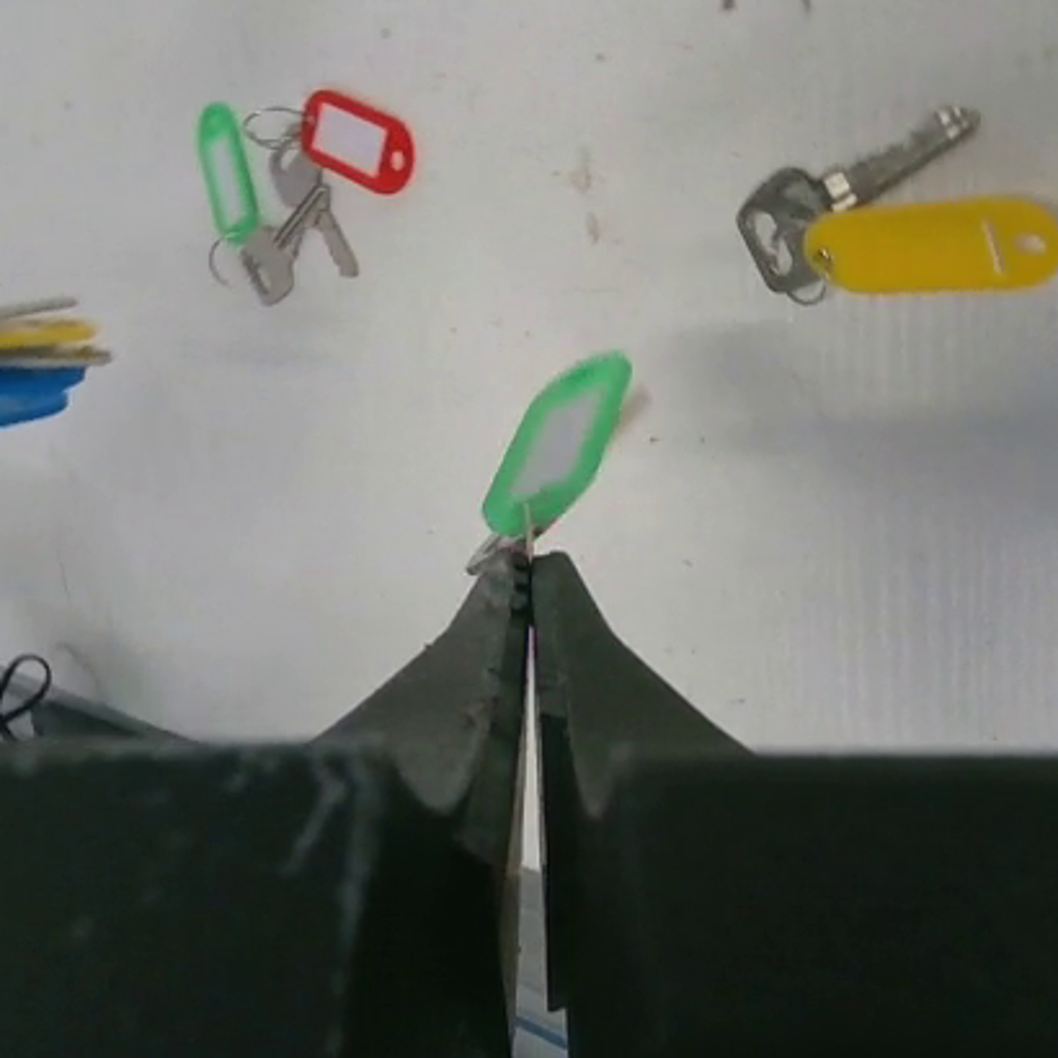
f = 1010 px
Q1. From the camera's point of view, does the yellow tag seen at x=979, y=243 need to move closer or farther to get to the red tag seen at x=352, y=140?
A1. farther

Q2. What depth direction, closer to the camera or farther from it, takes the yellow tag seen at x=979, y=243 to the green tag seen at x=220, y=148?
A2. farther

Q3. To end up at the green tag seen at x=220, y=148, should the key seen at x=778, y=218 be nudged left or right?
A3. left

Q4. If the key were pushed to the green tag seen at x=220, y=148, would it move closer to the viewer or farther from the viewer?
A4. farther

